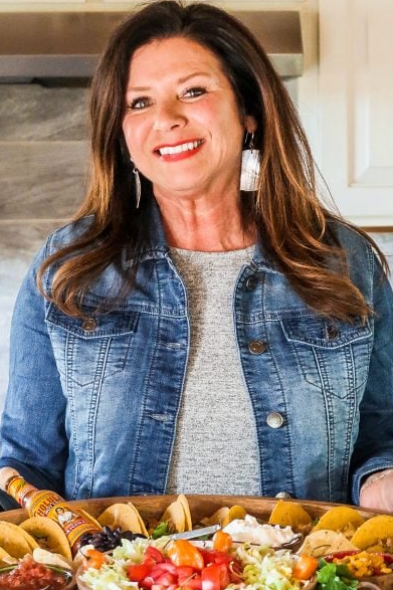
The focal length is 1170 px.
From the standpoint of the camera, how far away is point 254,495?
1.68m

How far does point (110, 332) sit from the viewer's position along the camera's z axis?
1.74m

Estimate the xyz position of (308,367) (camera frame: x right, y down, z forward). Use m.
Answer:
(0.16, 0.11, 1.71)

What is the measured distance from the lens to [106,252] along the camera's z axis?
1765mm

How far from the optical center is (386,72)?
99.3 inches

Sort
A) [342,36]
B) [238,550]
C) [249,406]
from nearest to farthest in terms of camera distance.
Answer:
[238,550] < [249,406] < [342,36]

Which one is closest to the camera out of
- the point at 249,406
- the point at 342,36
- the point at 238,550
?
the point at 238,550

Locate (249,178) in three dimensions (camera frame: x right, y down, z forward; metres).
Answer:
(0.08, -0.18, 1.83)

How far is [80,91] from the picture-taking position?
2855 millimetres

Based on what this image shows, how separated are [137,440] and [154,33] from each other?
609mm

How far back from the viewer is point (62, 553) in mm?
1349

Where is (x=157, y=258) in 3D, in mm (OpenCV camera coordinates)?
(-59, -54, 1758)

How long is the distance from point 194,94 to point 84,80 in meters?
1.08

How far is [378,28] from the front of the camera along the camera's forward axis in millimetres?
2519

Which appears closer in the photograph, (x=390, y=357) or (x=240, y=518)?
(x=240, y=518)

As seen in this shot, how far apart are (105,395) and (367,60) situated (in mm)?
1147

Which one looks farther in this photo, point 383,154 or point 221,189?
point 383,154

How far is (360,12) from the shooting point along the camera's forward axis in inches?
99.3

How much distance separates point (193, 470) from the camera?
168 cm

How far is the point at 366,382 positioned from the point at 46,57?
3.37 ft

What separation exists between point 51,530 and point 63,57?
1.26 meters

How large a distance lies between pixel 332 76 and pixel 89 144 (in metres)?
0.87
